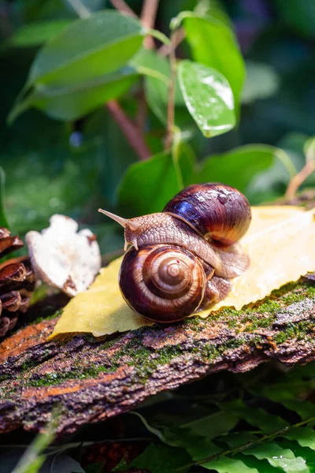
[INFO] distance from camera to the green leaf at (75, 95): 14.3 inches
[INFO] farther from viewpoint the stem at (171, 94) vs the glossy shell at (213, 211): The stem
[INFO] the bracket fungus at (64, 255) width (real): 1.2 inches
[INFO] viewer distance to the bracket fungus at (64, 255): 11.8 inches
